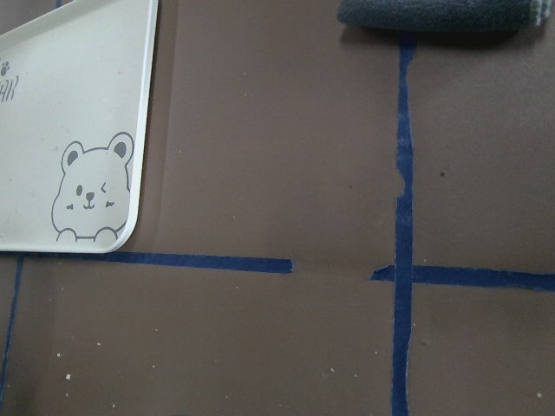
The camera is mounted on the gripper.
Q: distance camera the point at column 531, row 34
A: 22 centimeters
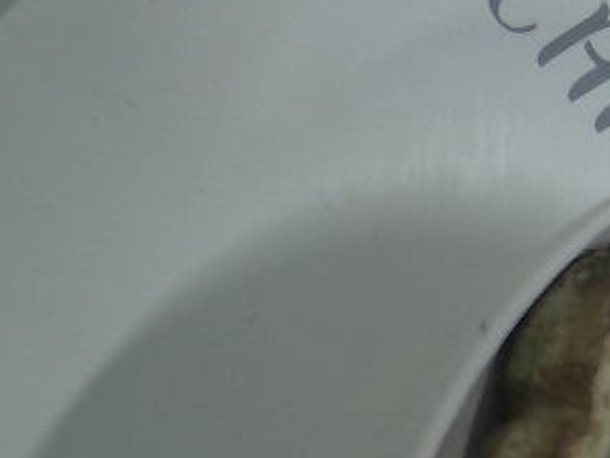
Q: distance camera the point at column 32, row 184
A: 18 centimeters
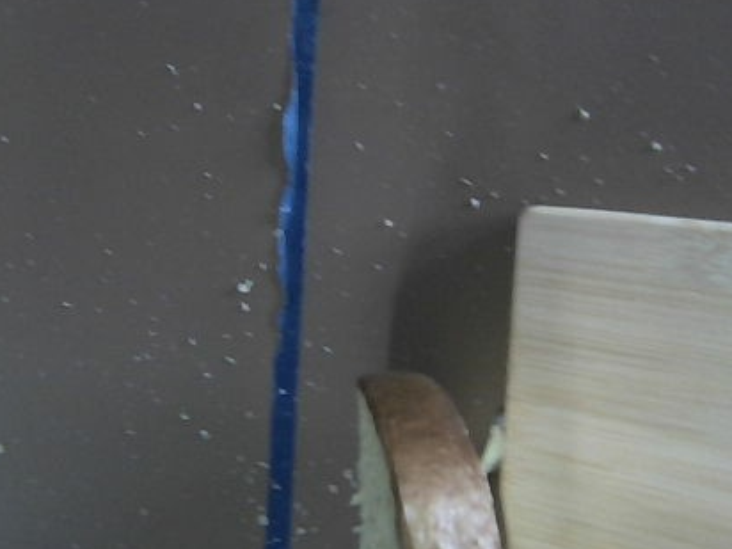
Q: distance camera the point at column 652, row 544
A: 22 centimeters
